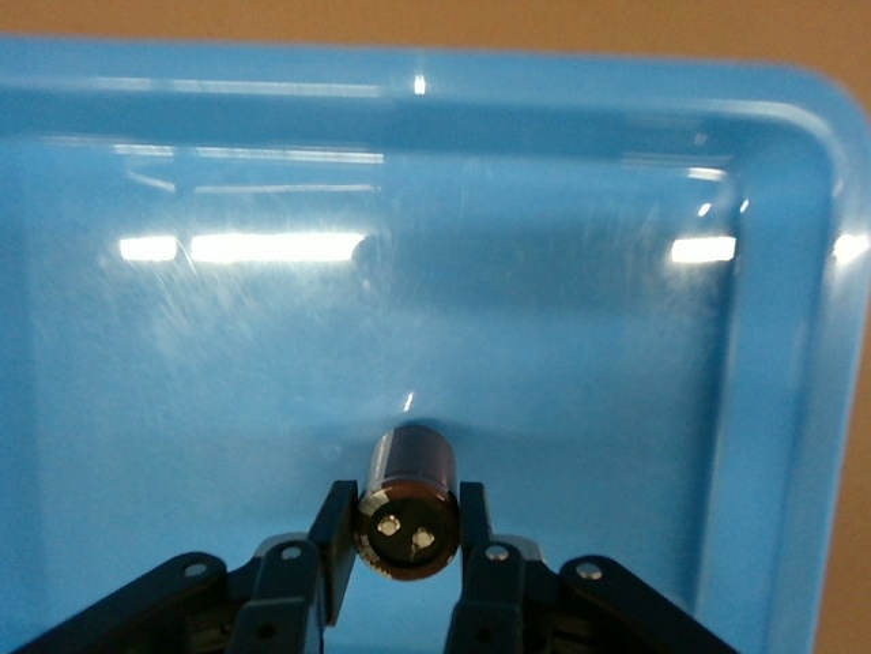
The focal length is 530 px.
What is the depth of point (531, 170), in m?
0.181
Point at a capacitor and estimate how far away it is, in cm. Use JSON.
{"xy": [406, 523], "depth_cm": 14.5}
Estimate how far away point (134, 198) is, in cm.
18.4
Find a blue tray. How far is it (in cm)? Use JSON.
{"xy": [591, 266], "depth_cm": 18.6}
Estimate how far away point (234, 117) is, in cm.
16.4
